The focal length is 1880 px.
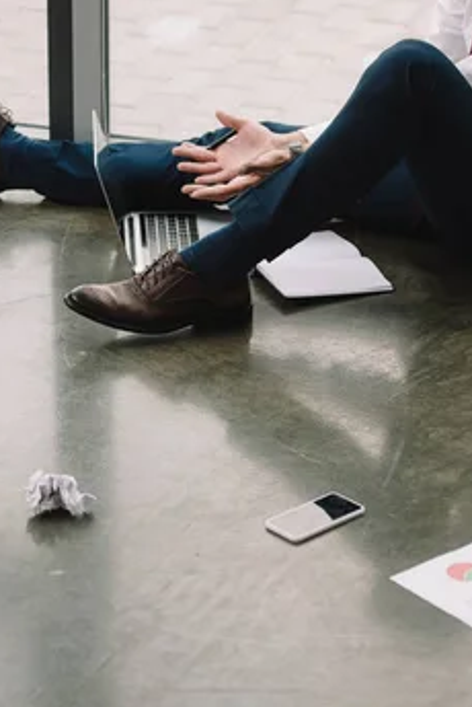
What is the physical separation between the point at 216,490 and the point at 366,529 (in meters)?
0.28

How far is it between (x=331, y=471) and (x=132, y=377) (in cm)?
56

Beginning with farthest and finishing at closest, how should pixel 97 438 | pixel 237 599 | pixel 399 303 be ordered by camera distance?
1. pixel 399 303
2. pixel 97 438
3. pixel 237 599

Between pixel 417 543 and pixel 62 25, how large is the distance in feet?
7.67

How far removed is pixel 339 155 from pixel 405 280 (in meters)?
0.57

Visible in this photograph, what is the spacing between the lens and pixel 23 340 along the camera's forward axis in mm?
3904

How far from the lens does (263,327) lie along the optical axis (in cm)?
399

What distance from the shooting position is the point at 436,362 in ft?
12.5

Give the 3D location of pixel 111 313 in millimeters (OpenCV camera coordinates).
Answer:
(-254, -82, 3849)

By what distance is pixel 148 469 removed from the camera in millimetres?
3340

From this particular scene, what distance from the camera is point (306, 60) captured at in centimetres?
490

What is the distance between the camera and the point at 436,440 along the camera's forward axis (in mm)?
3469

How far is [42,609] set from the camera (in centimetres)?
289

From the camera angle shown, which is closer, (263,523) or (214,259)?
(263,523)

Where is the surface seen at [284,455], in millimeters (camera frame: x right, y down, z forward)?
(87, 184, 3400)

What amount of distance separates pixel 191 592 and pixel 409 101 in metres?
1.28

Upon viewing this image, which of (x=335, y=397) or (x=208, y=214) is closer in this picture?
(x=335, y=397)

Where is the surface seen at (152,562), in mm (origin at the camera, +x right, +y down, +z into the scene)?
(-133, 334, 3028)

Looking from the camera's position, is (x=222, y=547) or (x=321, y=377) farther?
(x=321, y=377)

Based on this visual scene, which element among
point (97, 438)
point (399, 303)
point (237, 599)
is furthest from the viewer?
point (399, 303)

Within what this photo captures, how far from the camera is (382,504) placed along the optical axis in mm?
3225

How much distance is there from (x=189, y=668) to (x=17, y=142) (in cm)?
223

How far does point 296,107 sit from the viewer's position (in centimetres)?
496
